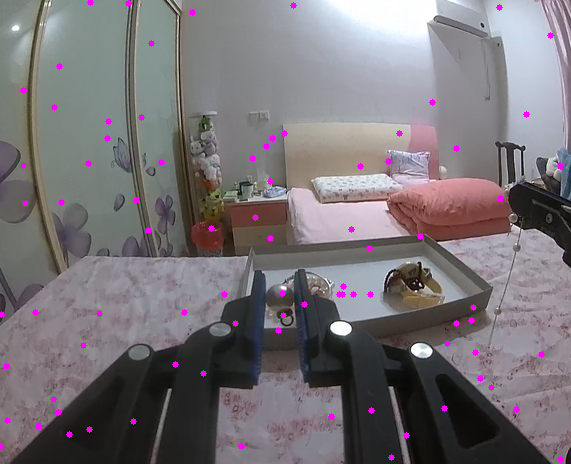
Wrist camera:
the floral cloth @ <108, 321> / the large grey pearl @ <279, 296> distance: 0.32 metres
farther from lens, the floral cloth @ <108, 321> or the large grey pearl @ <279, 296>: the floral cloth
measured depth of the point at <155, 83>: 1.49 metres
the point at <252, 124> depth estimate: 2.14 metres
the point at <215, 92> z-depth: 2.02 metres
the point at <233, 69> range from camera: 1.96 metres
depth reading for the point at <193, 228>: 2.02 metres
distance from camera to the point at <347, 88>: 2.06 metres
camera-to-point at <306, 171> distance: 2.21 metres
